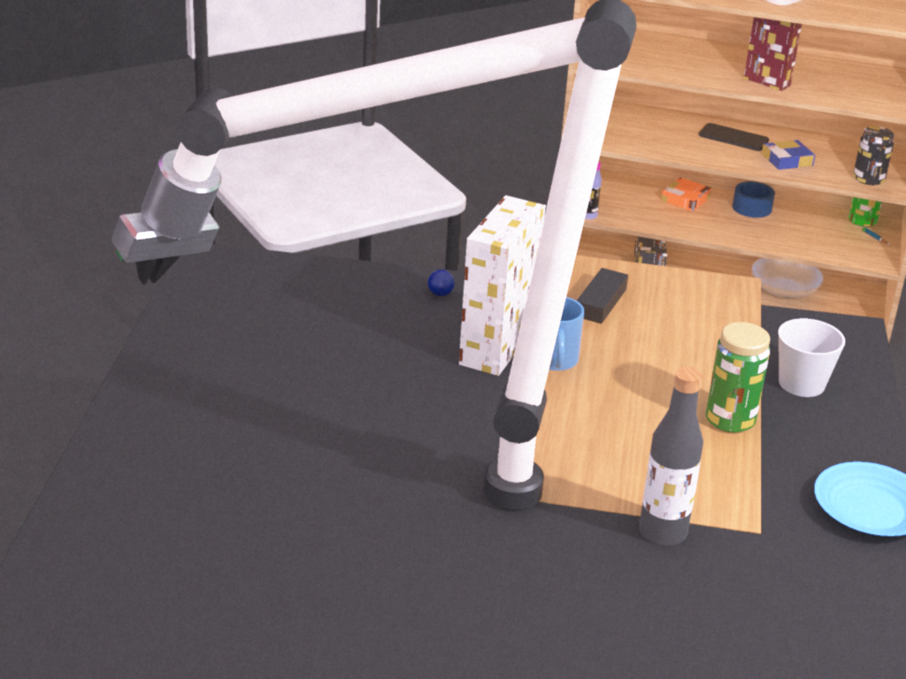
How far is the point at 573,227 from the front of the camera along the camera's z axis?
1743mm

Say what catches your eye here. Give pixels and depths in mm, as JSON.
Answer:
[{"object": "box", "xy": [498, 283], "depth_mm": 2120}, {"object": "ball", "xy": [441, 282], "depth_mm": 2344}]

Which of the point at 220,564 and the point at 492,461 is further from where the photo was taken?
the point at 492,461

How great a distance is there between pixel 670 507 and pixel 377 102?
1.955 feet

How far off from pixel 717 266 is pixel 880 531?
6.585 feet

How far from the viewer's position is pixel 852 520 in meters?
1.965

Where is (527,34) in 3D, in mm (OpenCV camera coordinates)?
(78, -317, 1643)

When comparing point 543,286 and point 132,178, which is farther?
point 132,178

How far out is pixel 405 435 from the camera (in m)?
2.072

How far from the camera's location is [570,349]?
220.3cm

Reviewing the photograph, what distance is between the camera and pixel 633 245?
12.996 feet

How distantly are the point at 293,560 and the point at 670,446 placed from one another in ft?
1.511

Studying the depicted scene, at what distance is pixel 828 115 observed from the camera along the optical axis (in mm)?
3670

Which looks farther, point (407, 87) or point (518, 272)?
point (518, 272)

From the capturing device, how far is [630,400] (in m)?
2.165

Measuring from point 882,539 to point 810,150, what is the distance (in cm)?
182.3

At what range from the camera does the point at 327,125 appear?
447.8 centimetres

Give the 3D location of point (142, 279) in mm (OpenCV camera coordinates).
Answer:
(-375, -72, 1904)
